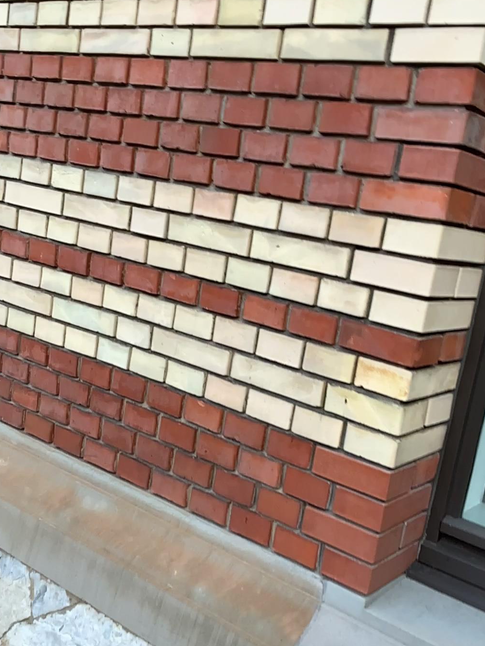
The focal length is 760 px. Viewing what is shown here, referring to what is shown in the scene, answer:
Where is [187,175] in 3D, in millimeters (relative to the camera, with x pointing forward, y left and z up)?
(1837, 131, 351)

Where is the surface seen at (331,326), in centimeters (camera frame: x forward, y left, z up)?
(160, -19, -1)

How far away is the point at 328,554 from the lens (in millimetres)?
1612

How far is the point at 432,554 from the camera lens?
172 cm

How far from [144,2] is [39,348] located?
974 millimetres

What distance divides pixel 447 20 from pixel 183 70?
0.66m

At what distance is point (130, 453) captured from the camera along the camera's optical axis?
78.5 inches

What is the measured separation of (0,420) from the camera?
2.35 meters

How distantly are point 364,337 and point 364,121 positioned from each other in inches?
17.0

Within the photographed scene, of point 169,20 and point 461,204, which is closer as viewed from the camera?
point 461,204

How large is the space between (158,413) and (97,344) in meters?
0.28

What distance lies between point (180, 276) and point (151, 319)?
0.15m

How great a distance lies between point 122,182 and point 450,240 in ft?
2.88

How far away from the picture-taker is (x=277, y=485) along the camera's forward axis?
1696 millimetres

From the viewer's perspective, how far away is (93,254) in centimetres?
206

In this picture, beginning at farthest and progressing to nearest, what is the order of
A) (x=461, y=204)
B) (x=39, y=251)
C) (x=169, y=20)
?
(x=39, y=251) > (x=169, y=20) > (x=461, y=204)

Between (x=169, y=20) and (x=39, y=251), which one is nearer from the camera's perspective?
(x=169, y=20)

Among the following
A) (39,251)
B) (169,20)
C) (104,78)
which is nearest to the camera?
(169,20)

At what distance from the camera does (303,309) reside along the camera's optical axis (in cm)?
165

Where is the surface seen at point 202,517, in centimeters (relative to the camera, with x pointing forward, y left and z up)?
(184, 10, -47)

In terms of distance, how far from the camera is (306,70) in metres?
1.61

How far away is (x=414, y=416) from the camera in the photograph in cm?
157
